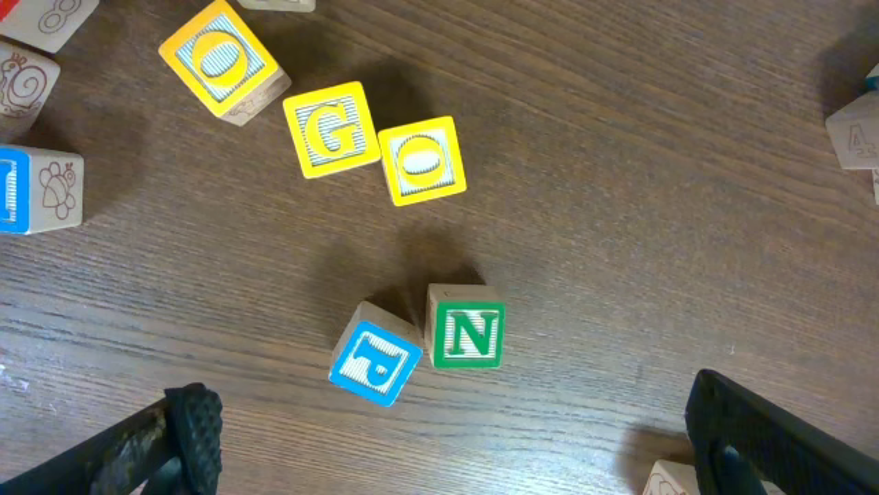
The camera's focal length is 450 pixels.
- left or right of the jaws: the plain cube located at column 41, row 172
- Left.
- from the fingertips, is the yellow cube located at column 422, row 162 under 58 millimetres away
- Nope.
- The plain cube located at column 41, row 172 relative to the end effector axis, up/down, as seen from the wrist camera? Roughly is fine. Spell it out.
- Up twenty-six millimetres.
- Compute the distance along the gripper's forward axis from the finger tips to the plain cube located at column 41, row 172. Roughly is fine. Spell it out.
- Eighty-six millimetres.
